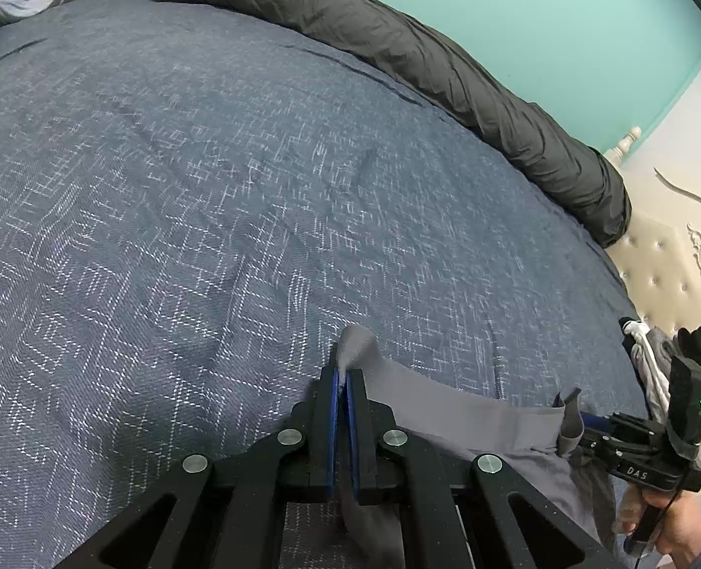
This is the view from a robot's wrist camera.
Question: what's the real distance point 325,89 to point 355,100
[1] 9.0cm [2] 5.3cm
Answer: 2

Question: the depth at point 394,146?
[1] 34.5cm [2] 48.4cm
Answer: 1

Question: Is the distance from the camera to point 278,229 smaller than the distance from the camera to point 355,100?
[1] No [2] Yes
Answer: 2

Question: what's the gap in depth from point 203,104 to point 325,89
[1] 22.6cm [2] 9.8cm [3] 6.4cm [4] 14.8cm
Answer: 4

